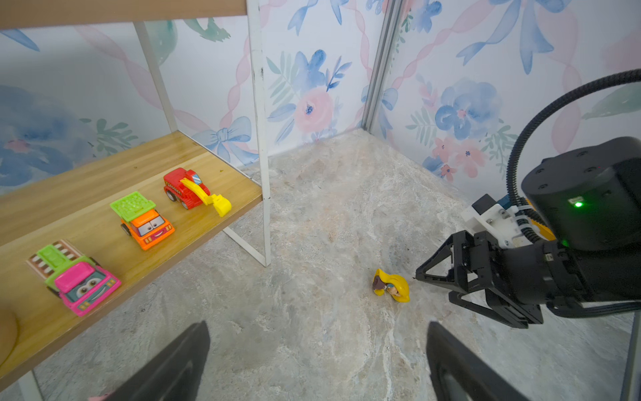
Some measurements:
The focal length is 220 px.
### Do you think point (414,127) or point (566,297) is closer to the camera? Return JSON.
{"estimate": "point (566,297)"}

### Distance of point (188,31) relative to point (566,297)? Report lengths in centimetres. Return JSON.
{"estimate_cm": 61.3}

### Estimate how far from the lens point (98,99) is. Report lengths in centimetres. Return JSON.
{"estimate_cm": 36.7}

